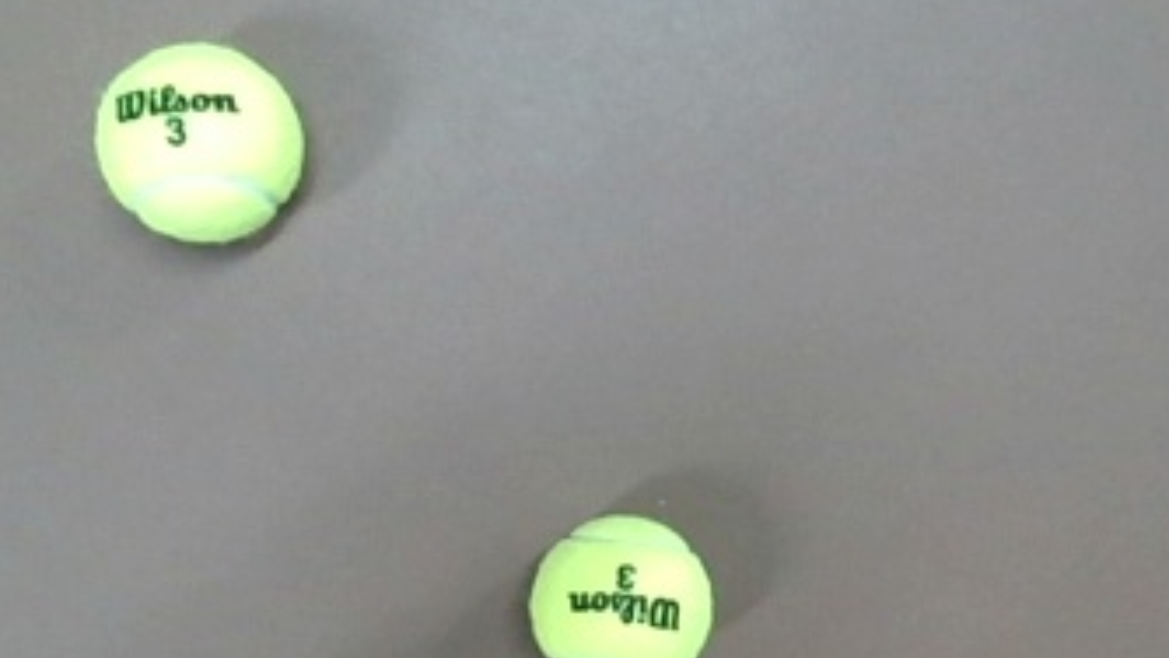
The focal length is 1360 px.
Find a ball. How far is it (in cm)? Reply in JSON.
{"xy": [197, 134], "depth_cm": 44.8}
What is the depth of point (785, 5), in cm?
51.9
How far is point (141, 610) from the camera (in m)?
0.535
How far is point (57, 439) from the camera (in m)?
0.521
